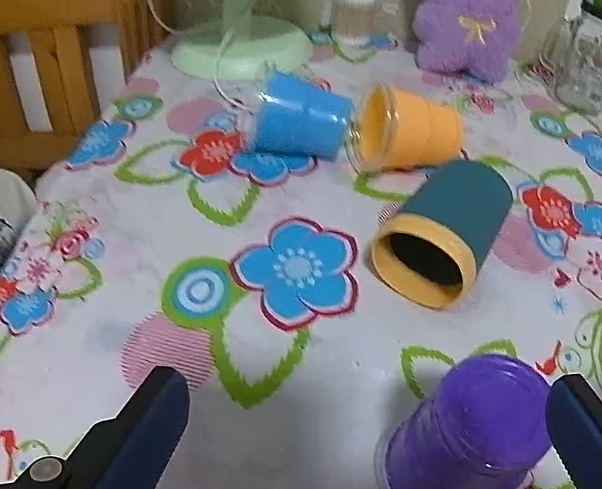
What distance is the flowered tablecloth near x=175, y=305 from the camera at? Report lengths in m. 0.293 m
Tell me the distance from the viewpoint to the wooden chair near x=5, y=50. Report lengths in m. 0.628 m
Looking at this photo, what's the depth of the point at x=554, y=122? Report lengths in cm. 48.4 cm
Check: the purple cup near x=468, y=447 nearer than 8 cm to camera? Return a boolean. False
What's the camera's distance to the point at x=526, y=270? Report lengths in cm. 32.2 cm
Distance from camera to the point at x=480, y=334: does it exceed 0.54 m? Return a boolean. False
